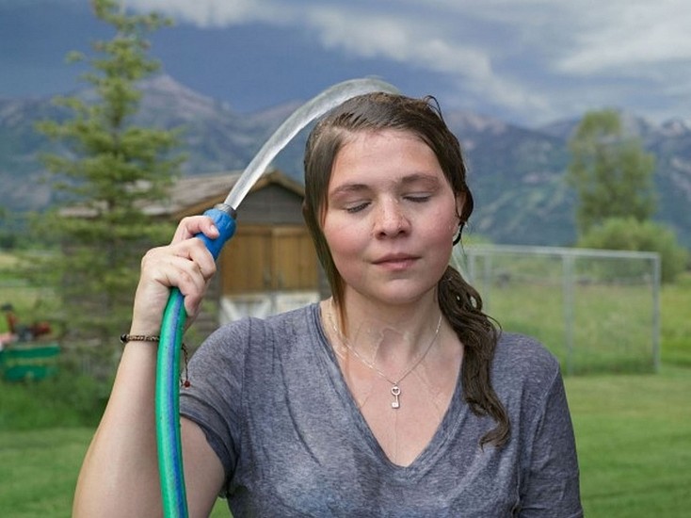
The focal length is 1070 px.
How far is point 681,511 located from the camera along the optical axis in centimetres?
613

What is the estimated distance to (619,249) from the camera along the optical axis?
1222 inches

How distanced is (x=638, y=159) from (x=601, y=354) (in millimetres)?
31189

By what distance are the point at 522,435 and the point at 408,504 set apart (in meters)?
0.19

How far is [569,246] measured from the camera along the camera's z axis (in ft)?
127

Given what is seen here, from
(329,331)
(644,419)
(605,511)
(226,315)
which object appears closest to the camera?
(329,331)

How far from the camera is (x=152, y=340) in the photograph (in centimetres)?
119

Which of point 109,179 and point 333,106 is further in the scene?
point 109,179

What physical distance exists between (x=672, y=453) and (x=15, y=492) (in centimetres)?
454

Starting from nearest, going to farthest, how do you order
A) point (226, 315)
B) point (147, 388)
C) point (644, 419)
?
point (147, 388) → point (644, 419) → point (226, 315)

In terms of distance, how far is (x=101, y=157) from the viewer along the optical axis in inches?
399

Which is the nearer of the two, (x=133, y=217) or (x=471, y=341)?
(x=471, y=341)

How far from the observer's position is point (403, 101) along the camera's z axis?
1339 mm

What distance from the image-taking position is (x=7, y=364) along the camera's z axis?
459 inches

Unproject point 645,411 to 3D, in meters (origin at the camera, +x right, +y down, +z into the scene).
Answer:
(2.78, 1.41, 9.93)

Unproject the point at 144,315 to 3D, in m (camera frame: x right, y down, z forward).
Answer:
(-0.22, 0.06, 1.19)

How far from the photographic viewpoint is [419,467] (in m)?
1.32

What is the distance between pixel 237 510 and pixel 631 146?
43712mm

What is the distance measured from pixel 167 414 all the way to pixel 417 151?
1.44 ft

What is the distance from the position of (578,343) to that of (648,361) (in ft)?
3.44

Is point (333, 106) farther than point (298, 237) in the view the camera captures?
No

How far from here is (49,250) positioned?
1082 cm

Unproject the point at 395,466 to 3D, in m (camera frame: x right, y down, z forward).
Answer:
(0.06, 0.26, 1.32)
